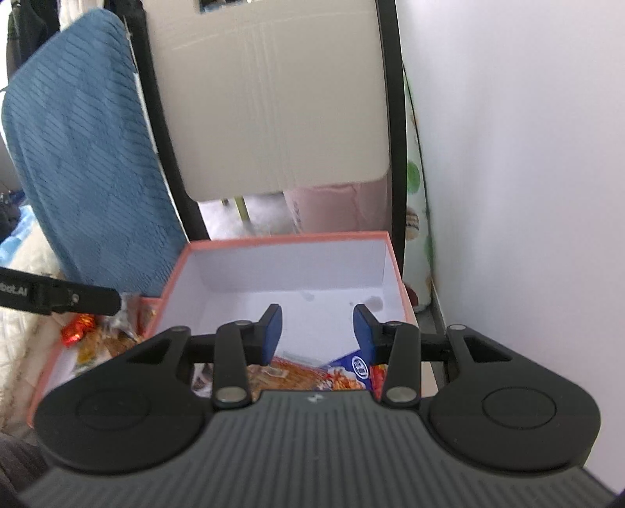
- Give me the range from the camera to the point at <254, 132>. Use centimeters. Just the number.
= 33.9
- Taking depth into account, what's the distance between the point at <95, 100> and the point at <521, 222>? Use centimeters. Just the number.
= 61.2
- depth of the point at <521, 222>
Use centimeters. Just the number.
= 36.0
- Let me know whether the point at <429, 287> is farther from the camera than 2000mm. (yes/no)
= No.
